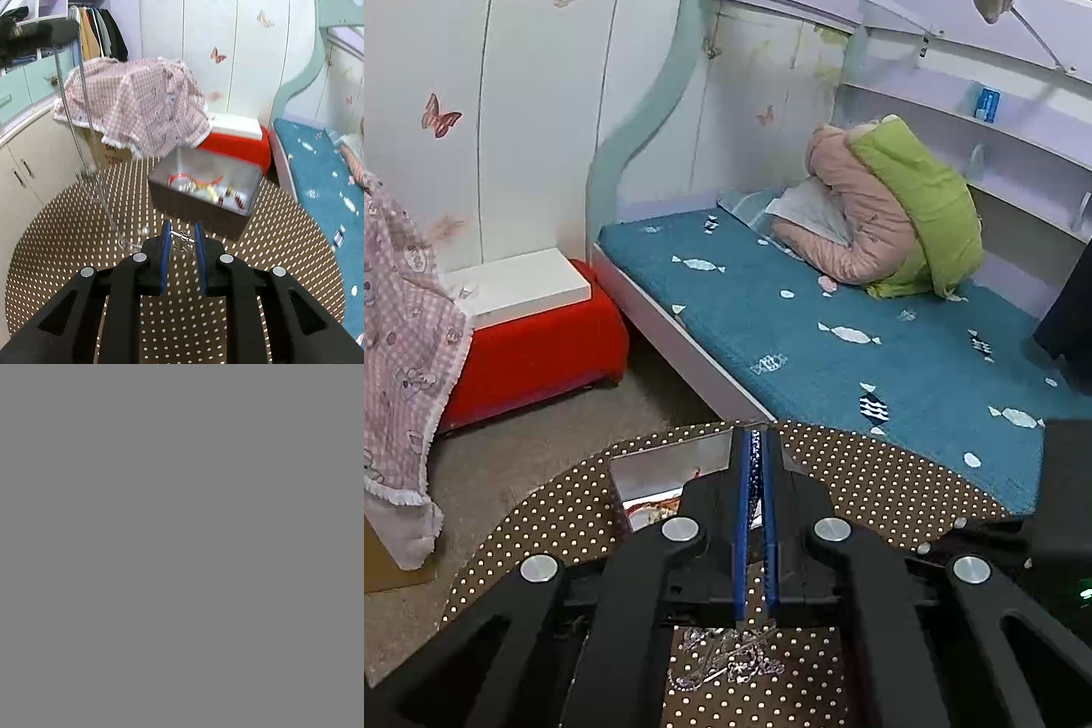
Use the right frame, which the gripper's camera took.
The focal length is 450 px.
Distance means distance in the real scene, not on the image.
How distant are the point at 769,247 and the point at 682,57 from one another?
2.423 ft

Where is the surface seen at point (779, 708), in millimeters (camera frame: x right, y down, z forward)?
(32, 246, 250)

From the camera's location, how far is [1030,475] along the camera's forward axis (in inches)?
31.94

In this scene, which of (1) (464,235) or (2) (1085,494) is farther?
(1) (464,235)

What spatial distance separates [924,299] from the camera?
1.400 meters

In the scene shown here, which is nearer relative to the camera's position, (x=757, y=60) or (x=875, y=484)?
(x=875, y=484)

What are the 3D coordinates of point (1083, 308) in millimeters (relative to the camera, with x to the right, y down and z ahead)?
(991, -133, 968)

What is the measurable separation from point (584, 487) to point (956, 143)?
1.739m

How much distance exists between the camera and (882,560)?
0.233 ft

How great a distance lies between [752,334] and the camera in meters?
1.106

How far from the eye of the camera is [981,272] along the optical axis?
5.147 ft

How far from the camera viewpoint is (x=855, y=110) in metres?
1.724

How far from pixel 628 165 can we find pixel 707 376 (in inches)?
32.25

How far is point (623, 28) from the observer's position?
3.567 feet

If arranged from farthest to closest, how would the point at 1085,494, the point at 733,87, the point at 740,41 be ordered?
the point at 733,87, the point at 740,41, the point at 1085,494

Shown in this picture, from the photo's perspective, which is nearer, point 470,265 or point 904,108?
point 470,265

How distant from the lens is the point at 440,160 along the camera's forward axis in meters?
1.011

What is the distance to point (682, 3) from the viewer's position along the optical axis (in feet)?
3.663

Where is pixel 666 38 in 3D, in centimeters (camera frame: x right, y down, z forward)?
(-21.7, -105.5, 118.8)

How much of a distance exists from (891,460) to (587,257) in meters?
1.358

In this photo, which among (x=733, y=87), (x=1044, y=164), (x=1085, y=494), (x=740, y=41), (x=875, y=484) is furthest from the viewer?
(x=733, y=87)

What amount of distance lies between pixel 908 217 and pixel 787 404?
2.436ft

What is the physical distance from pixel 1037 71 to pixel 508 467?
87.37 inches
